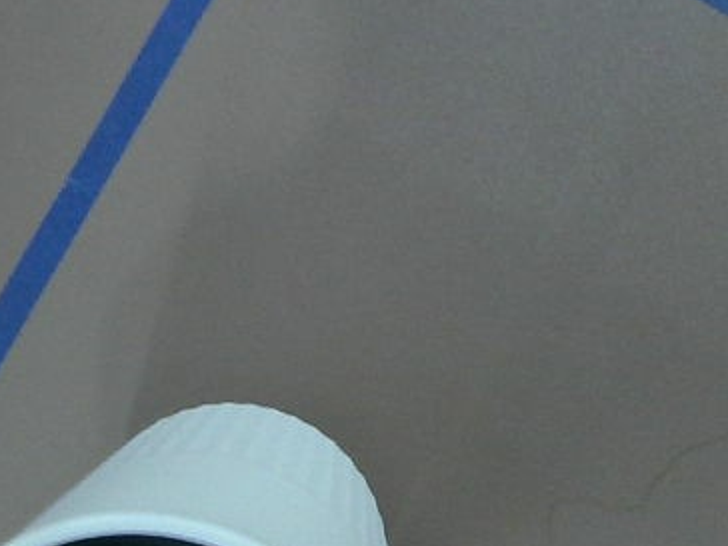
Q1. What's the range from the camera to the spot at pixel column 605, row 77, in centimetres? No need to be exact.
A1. 25

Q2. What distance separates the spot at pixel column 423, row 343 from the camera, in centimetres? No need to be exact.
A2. 25

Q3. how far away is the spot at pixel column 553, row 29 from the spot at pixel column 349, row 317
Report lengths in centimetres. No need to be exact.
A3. 9

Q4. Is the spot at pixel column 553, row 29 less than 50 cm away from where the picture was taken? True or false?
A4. true

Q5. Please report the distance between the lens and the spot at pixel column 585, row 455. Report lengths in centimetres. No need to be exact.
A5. 25

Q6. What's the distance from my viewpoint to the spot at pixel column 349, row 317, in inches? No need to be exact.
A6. 10

